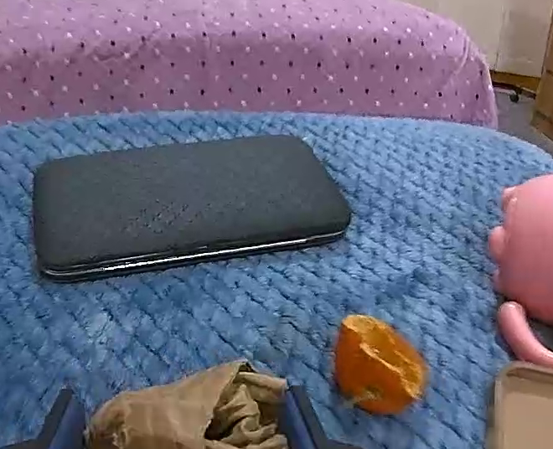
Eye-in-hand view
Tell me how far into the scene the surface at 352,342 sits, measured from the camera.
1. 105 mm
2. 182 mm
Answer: 2. 182 mm
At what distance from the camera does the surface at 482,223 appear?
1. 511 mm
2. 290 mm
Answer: 2. 290 mm
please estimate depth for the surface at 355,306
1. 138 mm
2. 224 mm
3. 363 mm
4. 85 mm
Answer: 2. 224 mm
